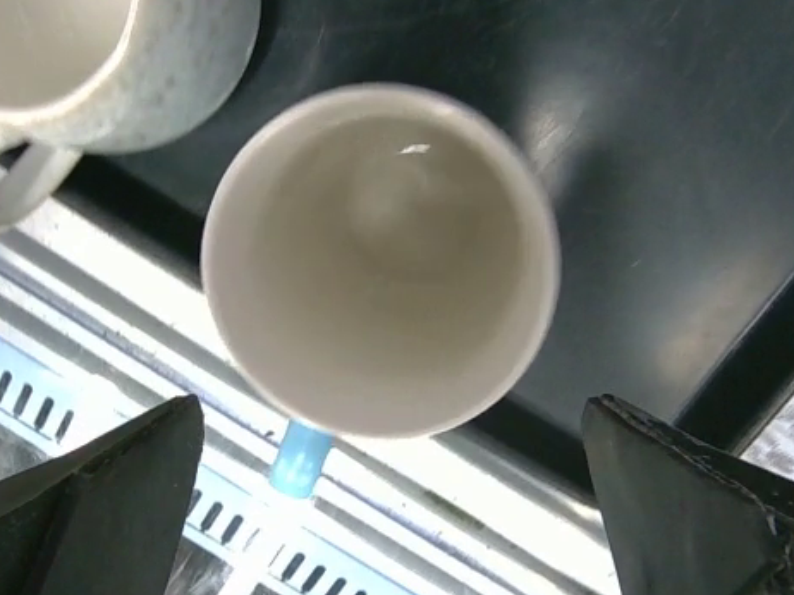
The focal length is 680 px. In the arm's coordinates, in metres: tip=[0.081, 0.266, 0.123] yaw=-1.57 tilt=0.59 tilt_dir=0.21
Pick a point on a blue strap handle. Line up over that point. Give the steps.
Blue strap handle: at (305, 449)
Spot straight below the gripper: (412, 361)
Offset right in the image ~ -0.028 m
Offset up in the image ~ -0.024 m
Image right, in the arm's axes = (cos(yaw), sin(yaw)) = (cos(-1.57), sin(-1.57)) = (0.001, -1.000)
Image up, in the arm's axes = (-sin(yaw), cos(yaw)) = (1.000, 0.001)
Move = offset right * image right + offset up * image up = -0.028 * (0.001, -1.000) + (-0.024) * (1.000, 0.001) = (-0.024, 0.028) m
New position = tip + move = (0.081, 0.266) + (-0.024, 0.028) = (0.057, 0.294) m
Distance to move = sqrt((-0.024)**2 + 0.028**2) = 0.037 m
Lined up already (within 0.02 m)? 0.037 >= 0.02, so no
